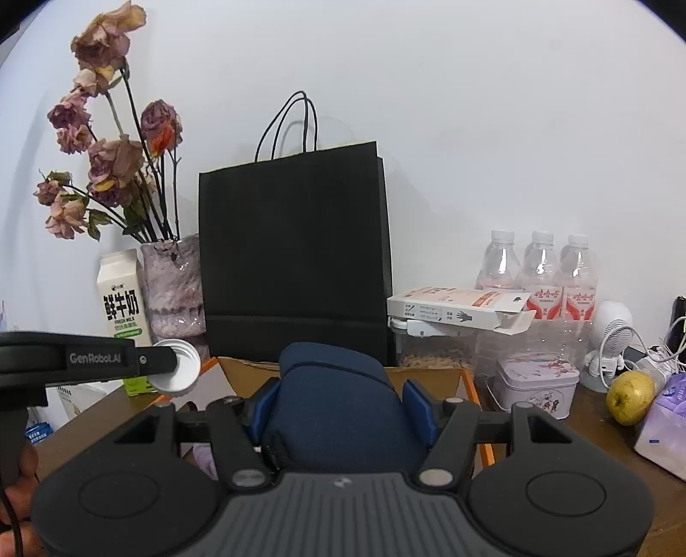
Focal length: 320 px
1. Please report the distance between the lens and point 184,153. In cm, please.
Estimated at 47.7 cm.
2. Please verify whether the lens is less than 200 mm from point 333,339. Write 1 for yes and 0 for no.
0
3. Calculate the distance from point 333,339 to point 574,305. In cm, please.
I'd say 33.4 cm.
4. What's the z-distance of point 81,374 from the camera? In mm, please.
Around 104 mm.
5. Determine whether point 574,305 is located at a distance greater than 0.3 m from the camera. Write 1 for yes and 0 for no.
1
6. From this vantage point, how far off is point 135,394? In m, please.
Estimated at 0.433 m.
